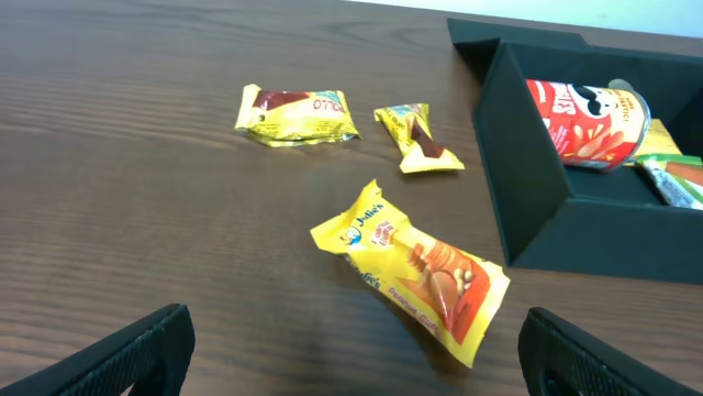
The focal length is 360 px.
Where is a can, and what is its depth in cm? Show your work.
Pixel: (597, 119)
Edges: (581, 166), (590, 87)
Apparent span = sqrt((590 - 581)**2 + (166 - 87)**2) = 80 px
True span ~ 6.3 cm
Depth = focal length * true span / apparent span = 360 * 6.3 / 80 = 28.4 cm
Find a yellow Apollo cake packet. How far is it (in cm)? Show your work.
Pixel: (287, 119)
Edges: (238, 113), (352, 121)
Apparent span = sqrt((352 - 238)**2 + (121 - 113)**2) = 114 px
True span ~ 9.8 cm
Depth = focal length * true span / apparent span = 360 * 9.8 / 114 = 30.9 cm
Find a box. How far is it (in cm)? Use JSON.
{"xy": [589, 223], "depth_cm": 20.8}
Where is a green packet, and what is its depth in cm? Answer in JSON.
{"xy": [674, 171], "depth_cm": 29.3}
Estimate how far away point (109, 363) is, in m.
0.07
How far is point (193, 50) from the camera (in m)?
0.41
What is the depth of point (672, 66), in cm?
31.3
